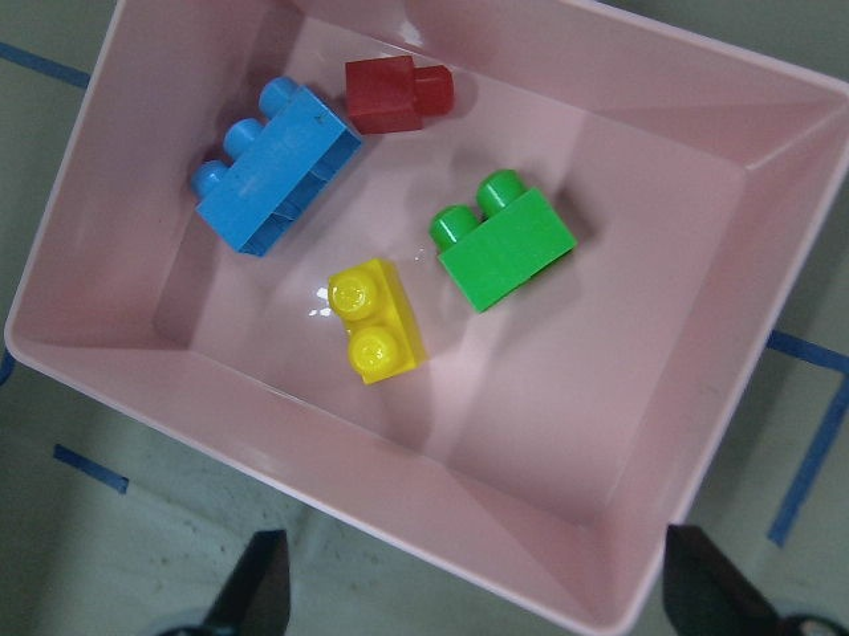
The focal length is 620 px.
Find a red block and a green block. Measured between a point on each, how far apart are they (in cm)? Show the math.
Red block: pixel (393, 93), depth ≈ 33.4 cm
Green block: pixel (491, 255), depth ≈ 32.3 cm
Offset across the image ≈ 10.3 cm
Depth offset = 33.4 − 32.3 = 1.1 cm
Total distance = √(offset across the image² + depth offset²) = √(10.3² + 1.1²) = 10.4 cm
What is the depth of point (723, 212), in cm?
33.3
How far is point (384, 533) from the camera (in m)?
0.267
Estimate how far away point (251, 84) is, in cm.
38.1
